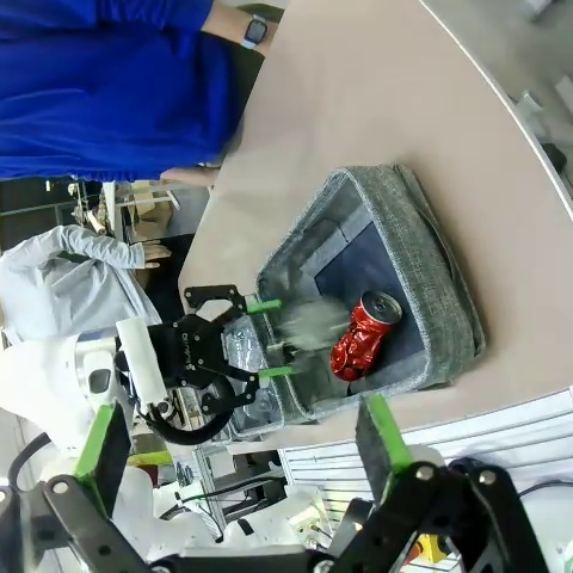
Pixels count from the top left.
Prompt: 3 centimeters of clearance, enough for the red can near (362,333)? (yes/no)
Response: no

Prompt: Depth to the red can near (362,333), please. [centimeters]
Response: Depth: 47.9 centimeters.

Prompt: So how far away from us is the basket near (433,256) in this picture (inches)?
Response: 14.4 inches, roughly.

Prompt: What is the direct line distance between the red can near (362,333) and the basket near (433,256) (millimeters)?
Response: roughly 144 millimeters

